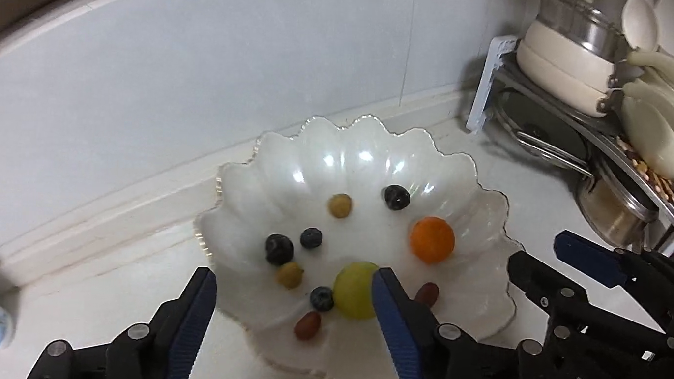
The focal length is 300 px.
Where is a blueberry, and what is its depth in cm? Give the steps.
Location: (278, 248)
Endpoints: (279, 234), (279, 265)
Apparent size = 265 − 234 = 31 px
Physical size ≈ 2.9 cm
Distance from the camera = focal length × physical size / apparent size = 300 × 2.9 / 31 = 28.1 cm
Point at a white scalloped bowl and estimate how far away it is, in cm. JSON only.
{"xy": [281, 190], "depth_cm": 32.2}
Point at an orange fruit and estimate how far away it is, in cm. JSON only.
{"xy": [432, 239], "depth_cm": 25.9}
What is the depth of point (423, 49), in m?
0.35
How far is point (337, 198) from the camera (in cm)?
32.0
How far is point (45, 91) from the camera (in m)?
0.18
